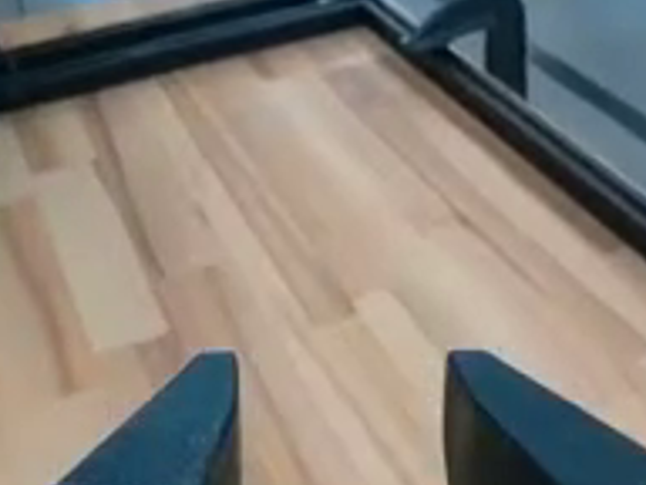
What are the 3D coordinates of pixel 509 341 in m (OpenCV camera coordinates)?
(0.092, 0.049, 0.558)

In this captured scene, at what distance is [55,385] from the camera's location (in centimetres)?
55.0

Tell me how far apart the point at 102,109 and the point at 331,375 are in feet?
1.142

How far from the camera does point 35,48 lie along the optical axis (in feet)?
2.793

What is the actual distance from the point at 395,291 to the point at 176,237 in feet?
0.466

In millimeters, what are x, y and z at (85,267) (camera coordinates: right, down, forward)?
(-139, 14, 634)

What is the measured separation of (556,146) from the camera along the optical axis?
68.3 centimetres

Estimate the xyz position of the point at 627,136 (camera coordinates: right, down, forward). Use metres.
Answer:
(0.654, -0.231, 2.409)

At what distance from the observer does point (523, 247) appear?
623 millimetres

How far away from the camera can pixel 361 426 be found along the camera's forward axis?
0.516 metres

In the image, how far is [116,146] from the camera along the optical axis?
75.2 centimetres

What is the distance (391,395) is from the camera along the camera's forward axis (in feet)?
1.738

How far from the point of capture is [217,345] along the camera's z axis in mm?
569

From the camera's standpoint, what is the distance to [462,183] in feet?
2.249

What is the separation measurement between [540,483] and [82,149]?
27.49 inches
